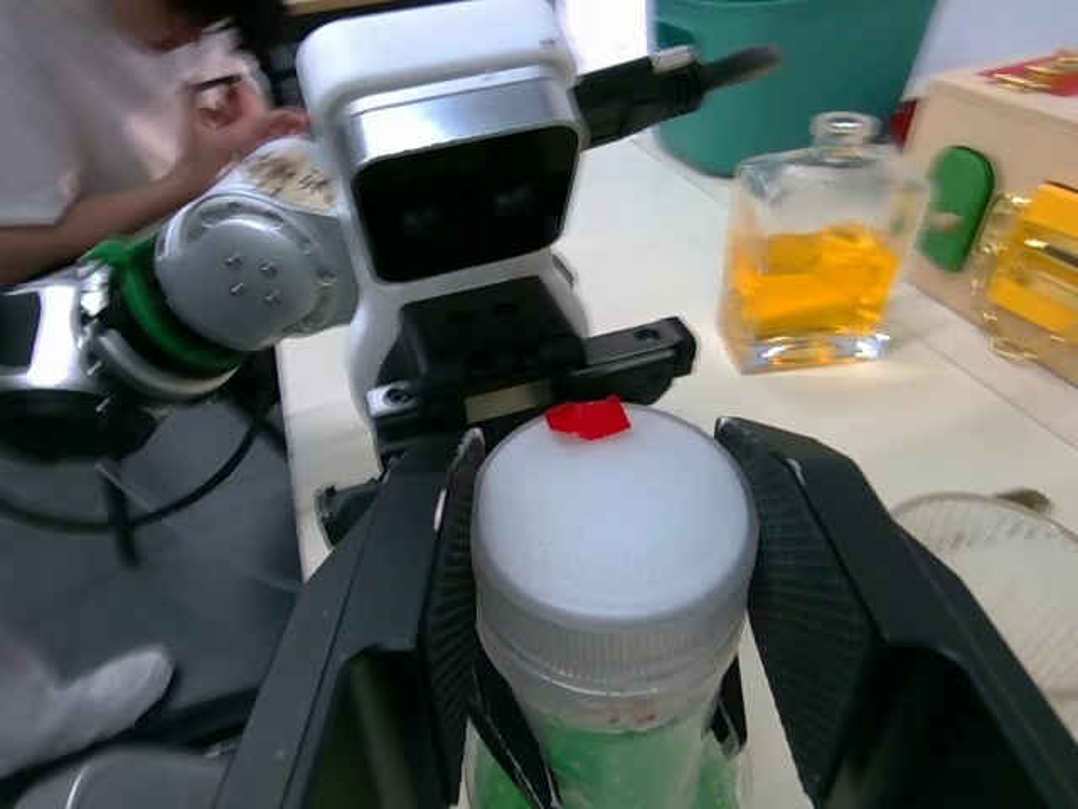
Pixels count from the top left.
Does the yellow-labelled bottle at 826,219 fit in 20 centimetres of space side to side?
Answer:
yes
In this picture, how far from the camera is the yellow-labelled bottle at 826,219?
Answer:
13.9 inches
